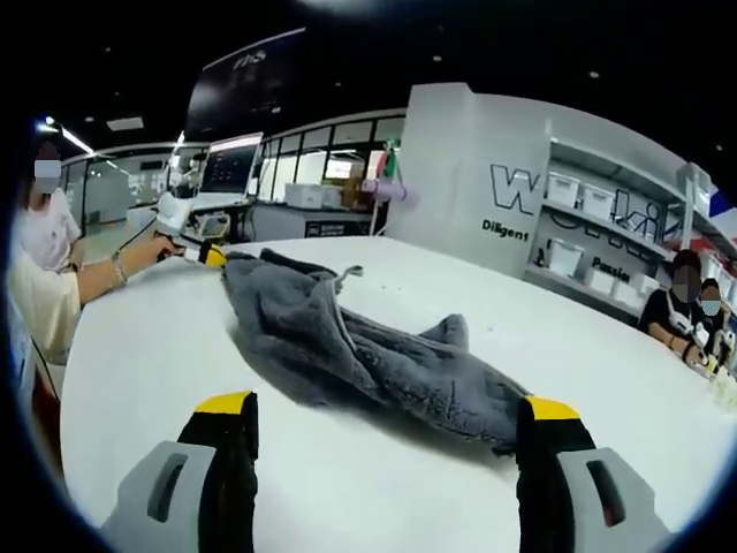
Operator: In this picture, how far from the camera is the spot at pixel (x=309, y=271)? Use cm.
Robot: 38.3 cm
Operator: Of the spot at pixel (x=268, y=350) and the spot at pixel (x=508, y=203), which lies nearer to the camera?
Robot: the spot at pixel (x=268, y=350)
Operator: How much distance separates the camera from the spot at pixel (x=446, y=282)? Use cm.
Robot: 63.1 cm
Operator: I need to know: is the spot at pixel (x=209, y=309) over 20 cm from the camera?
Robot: yes
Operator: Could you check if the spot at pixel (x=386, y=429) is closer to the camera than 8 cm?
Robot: no
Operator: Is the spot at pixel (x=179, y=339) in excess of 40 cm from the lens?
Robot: no
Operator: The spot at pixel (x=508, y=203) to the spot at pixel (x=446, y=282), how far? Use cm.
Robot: 216.8 cm
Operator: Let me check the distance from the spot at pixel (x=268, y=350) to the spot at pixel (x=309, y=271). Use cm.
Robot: 19.3 cm
